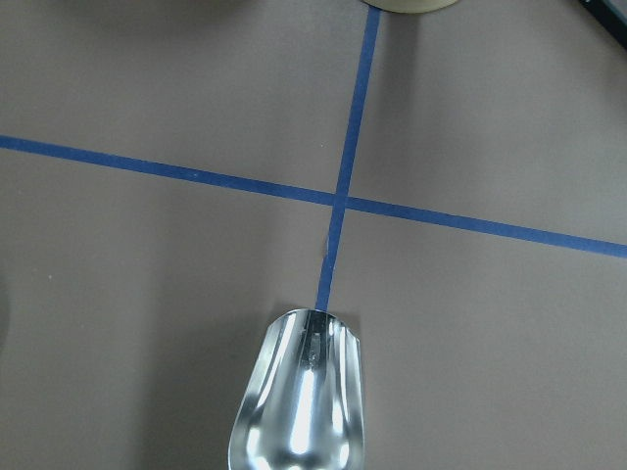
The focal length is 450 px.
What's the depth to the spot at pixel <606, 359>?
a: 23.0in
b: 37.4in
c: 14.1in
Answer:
c: 14.1in
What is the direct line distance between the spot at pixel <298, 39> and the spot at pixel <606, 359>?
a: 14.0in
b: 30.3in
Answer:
a: 14.0in
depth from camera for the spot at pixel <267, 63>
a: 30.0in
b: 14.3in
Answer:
b: 14.3in
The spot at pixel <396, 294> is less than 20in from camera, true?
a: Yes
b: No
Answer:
a: Yes
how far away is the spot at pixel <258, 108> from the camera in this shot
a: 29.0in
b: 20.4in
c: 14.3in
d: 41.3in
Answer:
c: 14.3in
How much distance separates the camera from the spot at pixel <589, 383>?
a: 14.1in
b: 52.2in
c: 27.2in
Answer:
a: 14.1in
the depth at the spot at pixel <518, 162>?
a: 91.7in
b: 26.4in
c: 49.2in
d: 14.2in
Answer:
d: 14.2in
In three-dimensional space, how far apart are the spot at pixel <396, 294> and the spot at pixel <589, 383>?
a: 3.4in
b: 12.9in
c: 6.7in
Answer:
c: 6.7in
